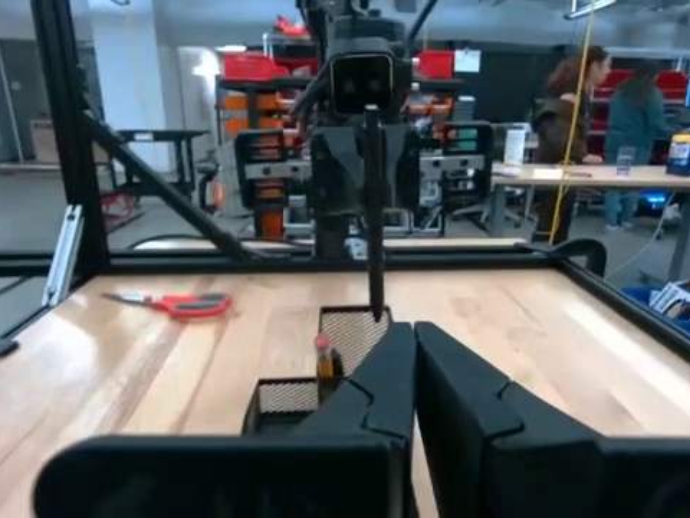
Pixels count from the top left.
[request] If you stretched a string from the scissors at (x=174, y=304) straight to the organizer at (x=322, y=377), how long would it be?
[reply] about 38cm
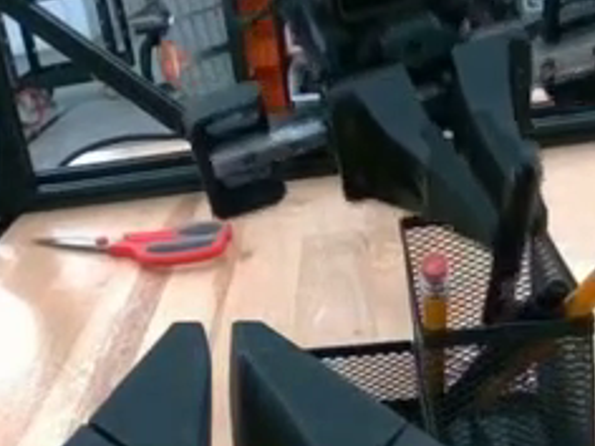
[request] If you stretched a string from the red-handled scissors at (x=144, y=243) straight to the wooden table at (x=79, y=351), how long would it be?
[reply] about 15cm
